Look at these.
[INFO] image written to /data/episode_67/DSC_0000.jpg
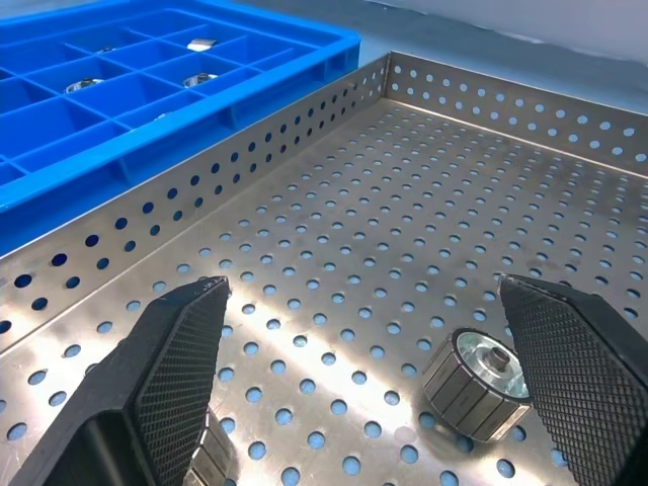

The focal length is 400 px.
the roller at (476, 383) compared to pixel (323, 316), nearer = the roller at (476, 383)
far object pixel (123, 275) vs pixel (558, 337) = pixel (123, 275)
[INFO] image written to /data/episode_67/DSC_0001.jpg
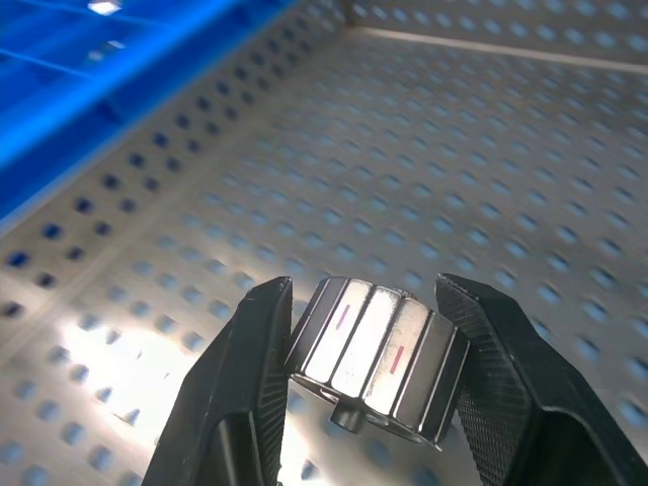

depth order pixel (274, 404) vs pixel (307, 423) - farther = pixel (307, 423)
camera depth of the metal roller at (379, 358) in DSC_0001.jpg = 8 centimetres
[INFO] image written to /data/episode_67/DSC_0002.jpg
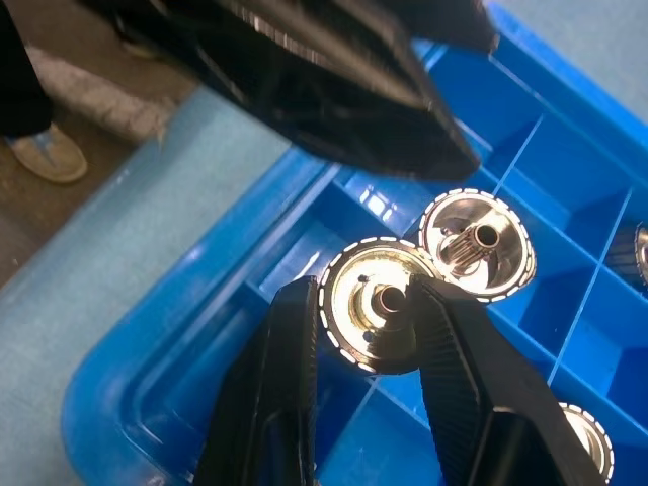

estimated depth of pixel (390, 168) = 9 centimetres
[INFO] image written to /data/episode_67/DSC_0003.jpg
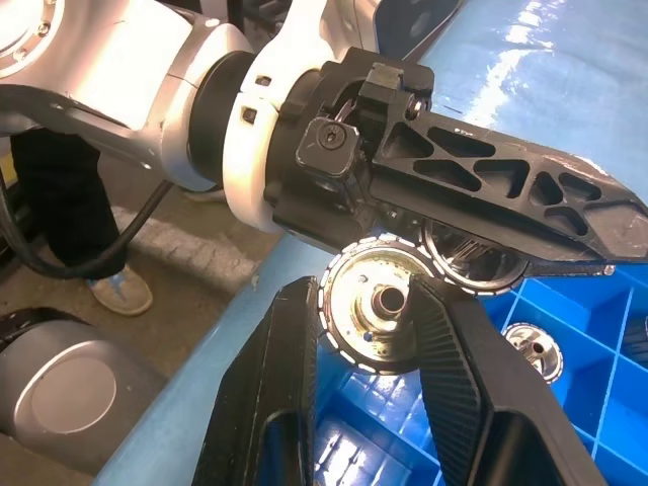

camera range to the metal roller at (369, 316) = 10 centimetres
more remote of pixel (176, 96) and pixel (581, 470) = pixel (176, 96)
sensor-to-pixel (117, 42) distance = 13 centimetres
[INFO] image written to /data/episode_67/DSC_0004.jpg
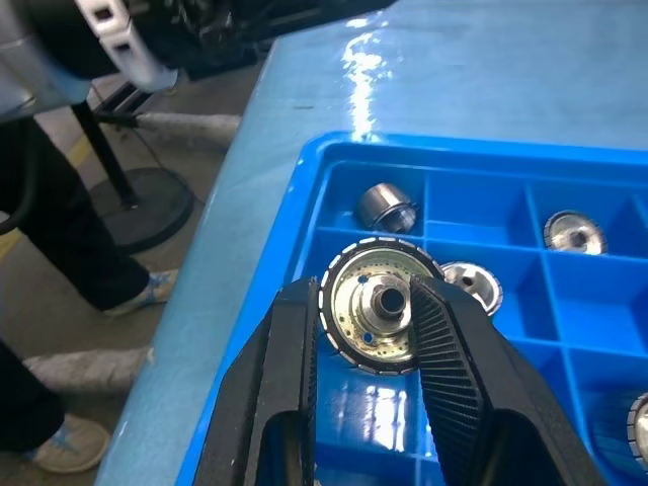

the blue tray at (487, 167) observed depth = 21 centimetres
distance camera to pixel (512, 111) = 35 centimetres
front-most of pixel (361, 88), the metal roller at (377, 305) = the metal roller at (377, 305)
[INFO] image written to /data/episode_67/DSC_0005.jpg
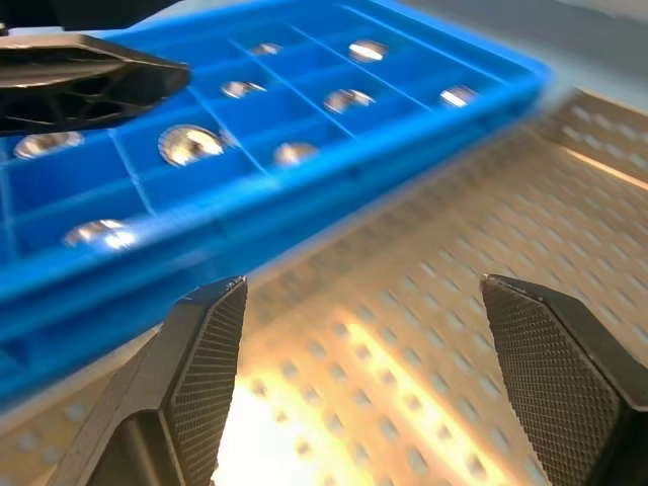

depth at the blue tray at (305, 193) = 20 centimetres
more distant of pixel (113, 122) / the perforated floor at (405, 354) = the perforated floor at (405, 354)
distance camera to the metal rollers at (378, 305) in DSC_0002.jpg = 11 centimetres
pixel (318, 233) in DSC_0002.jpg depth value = 19 centimetres
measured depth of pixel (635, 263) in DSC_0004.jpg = 18 centimetres
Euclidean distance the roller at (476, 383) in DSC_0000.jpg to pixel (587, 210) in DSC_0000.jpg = 20 centimetres
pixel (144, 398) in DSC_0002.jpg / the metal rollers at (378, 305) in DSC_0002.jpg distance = 7 centimetres
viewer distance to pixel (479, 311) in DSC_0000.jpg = 21 centimetres
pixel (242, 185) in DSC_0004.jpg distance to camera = 30 centimetres
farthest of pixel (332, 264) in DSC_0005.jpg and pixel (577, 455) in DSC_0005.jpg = pixel (332, 264) in DSC_0005.jpg
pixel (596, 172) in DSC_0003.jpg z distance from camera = 9 centimetres
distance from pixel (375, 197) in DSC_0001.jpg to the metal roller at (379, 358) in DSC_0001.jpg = 13 centimetres
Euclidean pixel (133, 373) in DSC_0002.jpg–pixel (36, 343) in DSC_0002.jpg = 9 centimetres
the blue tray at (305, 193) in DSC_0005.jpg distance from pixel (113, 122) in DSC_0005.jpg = 9 centimetres
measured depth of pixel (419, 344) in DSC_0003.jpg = 9 centimetres
